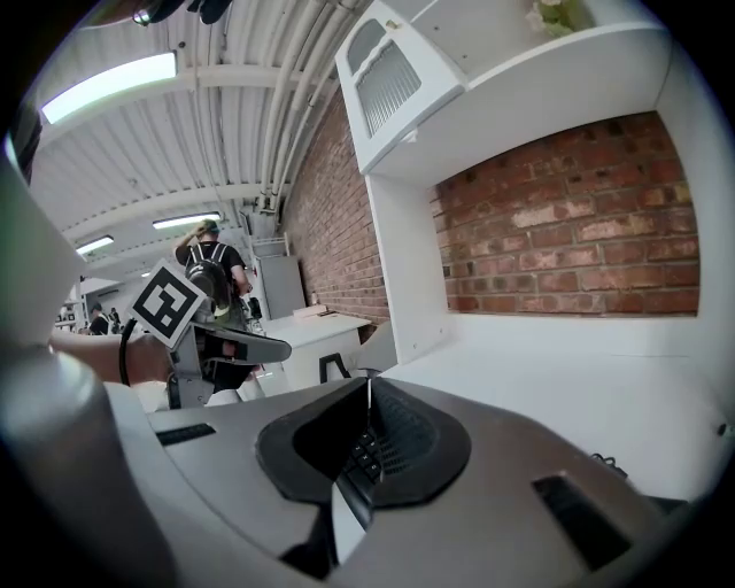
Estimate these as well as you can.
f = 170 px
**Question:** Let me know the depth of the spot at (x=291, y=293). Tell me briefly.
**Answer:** 2.289 metres or so.

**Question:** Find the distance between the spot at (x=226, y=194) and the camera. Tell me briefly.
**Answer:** Around 2.296 metres.

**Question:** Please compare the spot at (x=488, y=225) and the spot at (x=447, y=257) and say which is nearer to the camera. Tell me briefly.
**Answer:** The spot at (x=488, y=225), I think.

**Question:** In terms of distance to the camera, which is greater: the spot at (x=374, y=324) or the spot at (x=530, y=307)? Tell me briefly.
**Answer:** The spot at (x=374, y=324).

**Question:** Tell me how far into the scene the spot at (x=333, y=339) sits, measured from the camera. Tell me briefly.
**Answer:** Roughly 0.938 metres.

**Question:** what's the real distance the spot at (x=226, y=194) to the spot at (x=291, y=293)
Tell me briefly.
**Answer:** 2.228 metres or so.

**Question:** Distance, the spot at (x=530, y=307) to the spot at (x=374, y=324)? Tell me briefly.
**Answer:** It's about 0.827 metres.

